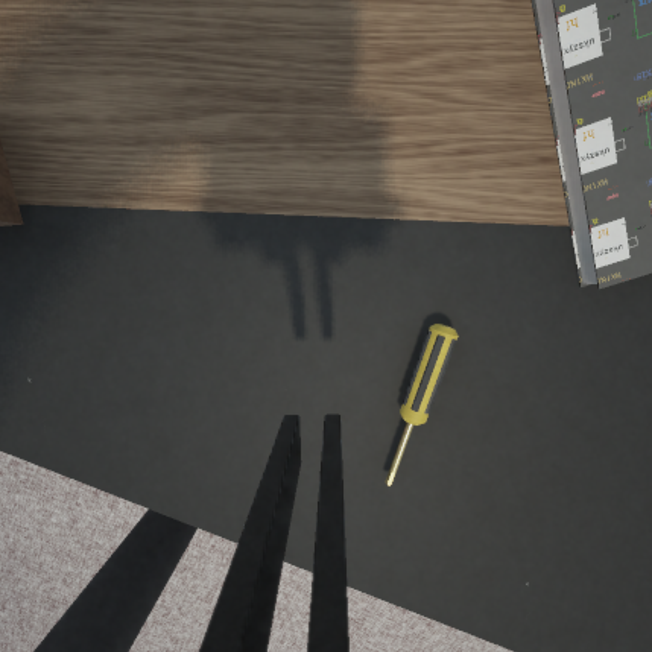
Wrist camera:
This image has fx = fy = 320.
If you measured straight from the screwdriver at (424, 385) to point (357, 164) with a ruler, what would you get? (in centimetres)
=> Just about 13.3 cm.
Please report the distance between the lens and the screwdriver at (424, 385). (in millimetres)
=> That's 188 mm.
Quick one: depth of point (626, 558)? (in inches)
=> Roughly 8.7 in from the viewpoint.
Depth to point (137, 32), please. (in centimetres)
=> Approximately 18.2 cm.
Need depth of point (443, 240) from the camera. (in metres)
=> Around 0.191 m.
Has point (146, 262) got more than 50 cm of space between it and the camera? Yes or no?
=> No.
